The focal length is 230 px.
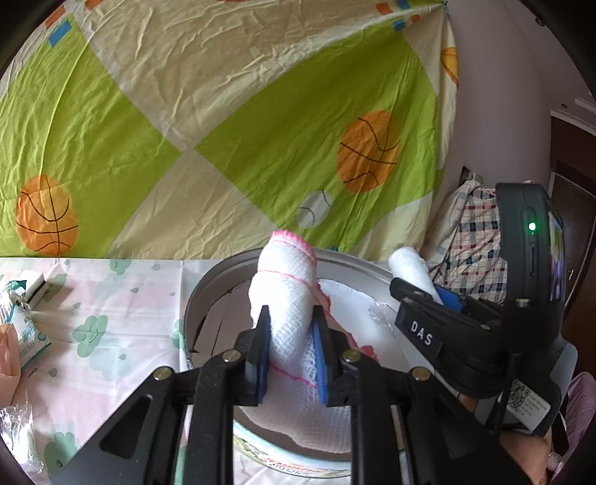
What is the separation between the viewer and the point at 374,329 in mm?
271

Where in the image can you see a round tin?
(208, 284)

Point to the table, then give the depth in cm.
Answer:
[111, 299], 22.0 cm

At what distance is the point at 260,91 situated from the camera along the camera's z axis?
240 millimetres

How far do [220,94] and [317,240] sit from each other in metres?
0.291

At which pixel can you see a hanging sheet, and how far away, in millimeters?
(223, 112), 239 millimeters

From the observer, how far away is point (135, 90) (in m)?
0.172

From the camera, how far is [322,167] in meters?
0.346

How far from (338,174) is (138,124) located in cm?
31.0

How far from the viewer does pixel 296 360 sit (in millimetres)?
90

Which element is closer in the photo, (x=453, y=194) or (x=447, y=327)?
(x=447, y=327)

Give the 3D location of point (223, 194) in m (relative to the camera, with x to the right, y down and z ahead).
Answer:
(-0.101, -0.090, 0.319)

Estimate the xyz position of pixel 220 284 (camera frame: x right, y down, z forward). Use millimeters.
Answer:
(-78, 32, 243)

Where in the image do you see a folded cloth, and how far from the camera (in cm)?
(287,299), 10.9 cm

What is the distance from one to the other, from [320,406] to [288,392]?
1.5cm

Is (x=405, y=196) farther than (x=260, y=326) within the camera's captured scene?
Yes

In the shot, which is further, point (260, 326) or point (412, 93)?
point (412, 93)

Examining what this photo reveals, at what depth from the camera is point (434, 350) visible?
0.091 meters

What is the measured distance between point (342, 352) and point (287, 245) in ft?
0.234

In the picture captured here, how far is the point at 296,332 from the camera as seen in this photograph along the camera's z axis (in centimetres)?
9.7

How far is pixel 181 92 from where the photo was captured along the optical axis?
7.94 inches
